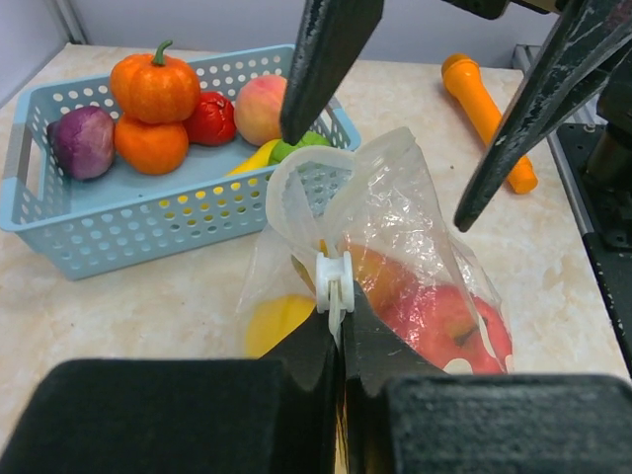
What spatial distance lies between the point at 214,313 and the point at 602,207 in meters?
0.40

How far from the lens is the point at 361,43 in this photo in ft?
0.45

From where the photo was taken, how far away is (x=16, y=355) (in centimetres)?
35.4

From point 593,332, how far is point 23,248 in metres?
0.53

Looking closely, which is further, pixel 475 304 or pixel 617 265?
pixel 617 265

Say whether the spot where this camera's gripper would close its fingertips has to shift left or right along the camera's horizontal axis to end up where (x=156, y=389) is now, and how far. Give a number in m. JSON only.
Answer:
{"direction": "left", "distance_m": 0.022}

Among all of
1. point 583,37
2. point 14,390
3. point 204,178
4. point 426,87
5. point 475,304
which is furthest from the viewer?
point 426,87

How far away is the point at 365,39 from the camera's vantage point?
5.45 inches

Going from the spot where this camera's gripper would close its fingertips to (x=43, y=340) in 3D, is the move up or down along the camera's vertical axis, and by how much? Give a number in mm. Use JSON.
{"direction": "down", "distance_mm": 65}

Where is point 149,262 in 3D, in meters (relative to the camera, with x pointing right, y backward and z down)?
(-0.155, -0.409, 0.024)

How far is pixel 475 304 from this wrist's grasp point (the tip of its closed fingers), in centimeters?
10.4

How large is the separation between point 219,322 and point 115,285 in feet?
0.35

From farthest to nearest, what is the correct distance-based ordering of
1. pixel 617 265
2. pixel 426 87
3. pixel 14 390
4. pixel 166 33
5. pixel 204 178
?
pixel 166 33 → pixel 426 87 → pixel 204 178 → pixel 617 265 → pixel 14 390

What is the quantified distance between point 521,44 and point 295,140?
2.270 feet

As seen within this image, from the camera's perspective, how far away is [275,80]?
478 millimetres

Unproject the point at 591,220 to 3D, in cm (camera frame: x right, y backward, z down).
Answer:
(28.4, -42.0, -1.7)

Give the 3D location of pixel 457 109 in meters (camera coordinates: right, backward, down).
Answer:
(0.189, -0.555, -0.170)

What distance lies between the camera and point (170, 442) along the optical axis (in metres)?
0.03

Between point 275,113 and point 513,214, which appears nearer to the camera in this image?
point 513,214

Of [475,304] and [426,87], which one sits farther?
[426,87]

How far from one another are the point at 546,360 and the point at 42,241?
412 mm

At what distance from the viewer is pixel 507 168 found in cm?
10.3

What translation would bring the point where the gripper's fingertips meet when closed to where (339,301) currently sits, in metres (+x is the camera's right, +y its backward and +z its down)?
(-0.004, 0.037, -0.002)

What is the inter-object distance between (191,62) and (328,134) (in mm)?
179

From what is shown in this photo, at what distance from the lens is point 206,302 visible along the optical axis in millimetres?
379

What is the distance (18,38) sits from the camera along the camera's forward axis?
25.01 inches

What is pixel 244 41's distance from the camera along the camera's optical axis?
71.5 centimetres
